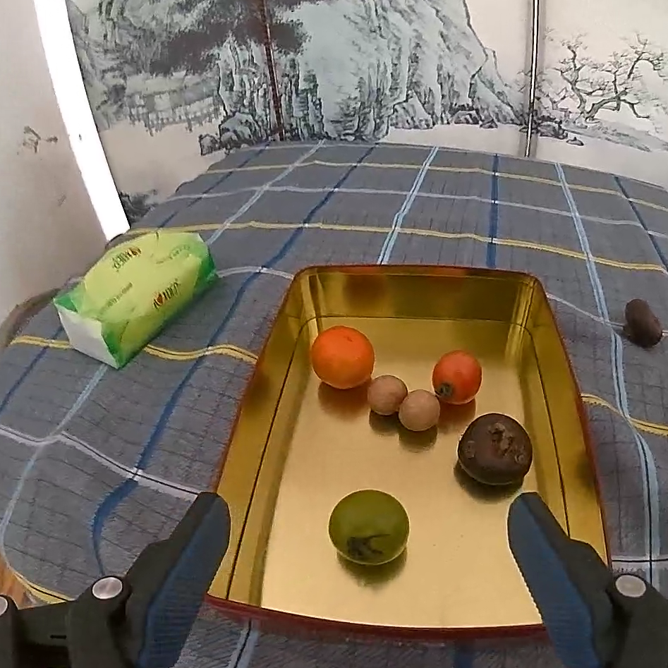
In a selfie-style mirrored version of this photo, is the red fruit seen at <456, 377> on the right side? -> no
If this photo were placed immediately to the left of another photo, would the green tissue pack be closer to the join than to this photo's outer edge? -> no
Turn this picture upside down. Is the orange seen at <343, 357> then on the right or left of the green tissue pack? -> left
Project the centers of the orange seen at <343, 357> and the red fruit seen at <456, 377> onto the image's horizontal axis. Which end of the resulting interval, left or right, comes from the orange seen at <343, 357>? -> left
